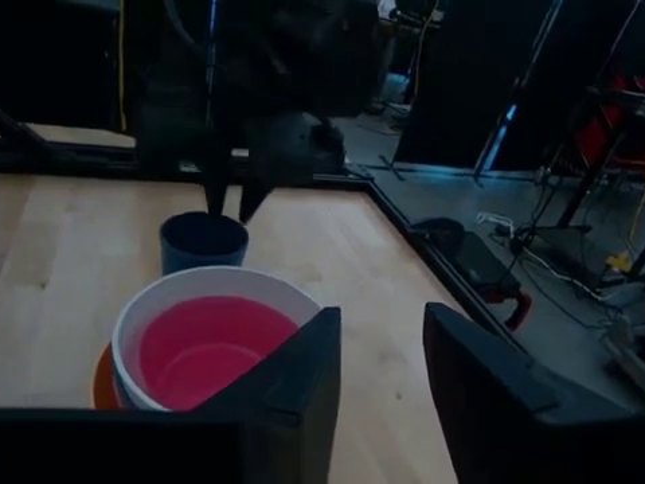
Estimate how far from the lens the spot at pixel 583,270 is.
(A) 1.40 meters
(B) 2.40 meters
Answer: (B) 2.40 meters
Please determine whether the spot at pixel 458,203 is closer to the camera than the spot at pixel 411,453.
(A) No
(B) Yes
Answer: (A) No
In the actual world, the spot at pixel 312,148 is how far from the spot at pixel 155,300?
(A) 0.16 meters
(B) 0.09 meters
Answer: (A) 0.16 meters
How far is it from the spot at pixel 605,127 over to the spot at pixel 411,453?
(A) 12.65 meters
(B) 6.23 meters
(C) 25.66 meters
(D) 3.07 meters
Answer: (D) 3.07 meters
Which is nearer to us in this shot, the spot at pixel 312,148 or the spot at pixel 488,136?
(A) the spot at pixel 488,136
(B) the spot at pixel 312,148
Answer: (B) the spot at pixel 312,148
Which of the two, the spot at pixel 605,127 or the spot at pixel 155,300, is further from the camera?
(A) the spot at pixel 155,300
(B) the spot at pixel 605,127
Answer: (B) the spot at pixel 605,127
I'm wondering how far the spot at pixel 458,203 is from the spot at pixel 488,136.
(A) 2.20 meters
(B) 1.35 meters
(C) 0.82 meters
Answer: (C) 0.82 meters
